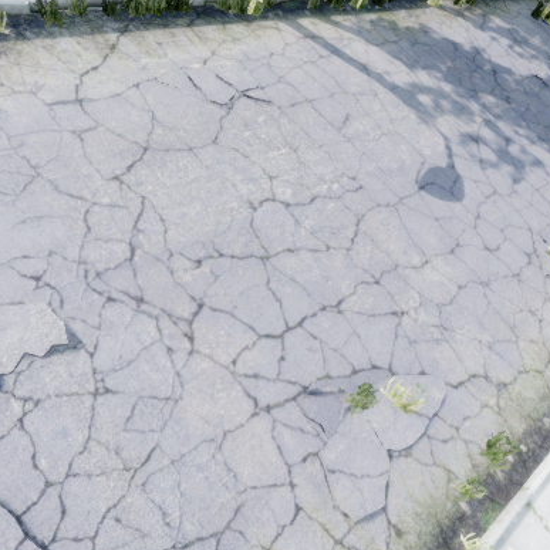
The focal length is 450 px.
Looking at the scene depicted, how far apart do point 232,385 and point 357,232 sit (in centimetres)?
304

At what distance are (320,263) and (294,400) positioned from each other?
1949 millimetres

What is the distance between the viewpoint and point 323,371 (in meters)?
5.05

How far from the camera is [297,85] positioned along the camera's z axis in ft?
26.6

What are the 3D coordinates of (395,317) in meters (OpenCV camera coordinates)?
(1.56, 0.57, 5.85)

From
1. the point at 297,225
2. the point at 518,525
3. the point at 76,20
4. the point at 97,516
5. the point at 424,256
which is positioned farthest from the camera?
the point at 76,20

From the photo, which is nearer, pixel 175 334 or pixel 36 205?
pixel 175 334

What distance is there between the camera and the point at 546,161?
9.51 metres

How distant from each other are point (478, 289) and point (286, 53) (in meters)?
5.36

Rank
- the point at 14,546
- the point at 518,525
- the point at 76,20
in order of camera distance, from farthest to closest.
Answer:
1. the point at 76,20
2. the point at 518,525
3. the point at 14,546

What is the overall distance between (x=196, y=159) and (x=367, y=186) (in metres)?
2.63

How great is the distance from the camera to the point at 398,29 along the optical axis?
10687 millimetres

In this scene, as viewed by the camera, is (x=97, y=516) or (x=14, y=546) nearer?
(x=14, y=546)

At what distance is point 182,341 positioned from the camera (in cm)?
472

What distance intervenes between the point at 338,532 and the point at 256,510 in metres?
0.83

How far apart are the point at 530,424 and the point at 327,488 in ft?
9.74

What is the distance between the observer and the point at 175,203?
5.76m

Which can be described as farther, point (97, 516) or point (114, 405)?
point (114, 405)

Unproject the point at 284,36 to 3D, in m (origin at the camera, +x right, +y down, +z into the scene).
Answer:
(0.18, -4.39, 8.91)

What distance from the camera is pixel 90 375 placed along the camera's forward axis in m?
4.22

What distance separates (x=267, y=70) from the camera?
809 cm

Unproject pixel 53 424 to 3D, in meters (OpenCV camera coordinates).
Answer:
(-1.95, 1.32, 3.88)

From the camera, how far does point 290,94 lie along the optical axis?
7905 mm
